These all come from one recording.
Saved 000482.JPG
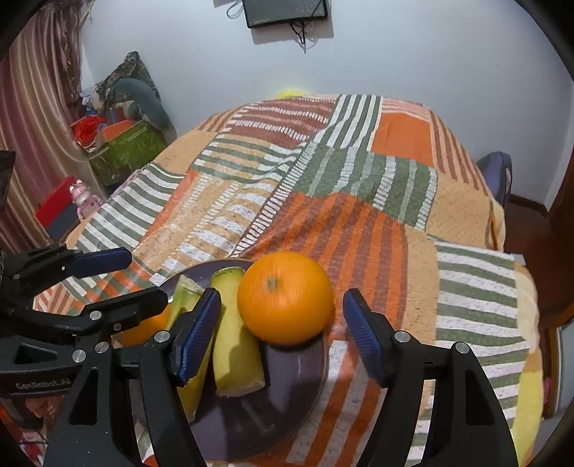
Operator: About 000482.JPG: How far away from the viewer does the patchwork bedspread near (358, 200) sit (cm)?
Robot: The patchwork bedspread near (358, 200) sits about 25.9 centimeters away.
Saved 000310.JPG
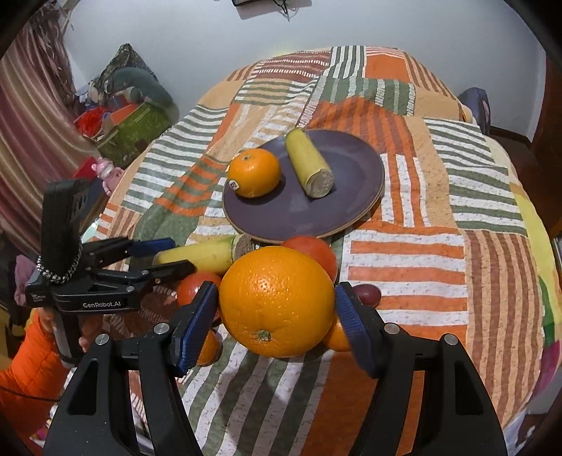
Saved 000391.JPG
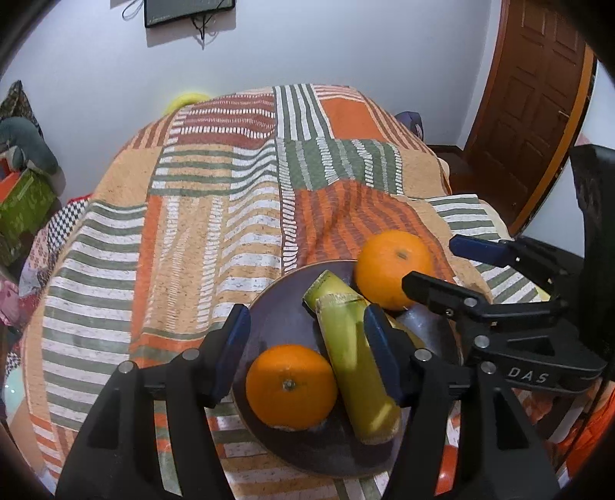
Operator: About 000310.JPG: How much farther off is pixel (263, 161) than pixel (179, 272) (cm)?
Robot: 4.9 centimeters behind.
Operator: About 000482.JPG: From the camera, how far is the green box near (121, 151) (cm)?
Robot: I'd say 105.0 centimeters.
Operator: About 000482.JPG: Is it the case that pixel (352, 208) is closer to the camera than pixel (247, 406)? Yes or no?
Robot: no
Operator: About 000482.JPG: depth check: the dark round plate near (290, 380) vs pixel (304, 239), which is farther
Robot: Pixel (304, 239), by depth.
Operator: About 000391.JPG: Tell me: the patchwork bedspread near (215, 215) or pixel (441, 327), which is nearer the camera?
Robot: I'd say pixel (441, 327).
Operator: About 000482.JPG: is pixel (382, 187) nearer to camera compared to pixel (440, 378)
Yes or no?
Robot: no
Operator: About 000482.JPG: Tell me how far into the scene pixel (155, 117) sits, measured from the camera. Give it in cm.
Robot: Estimated at 115.1 centimeters.
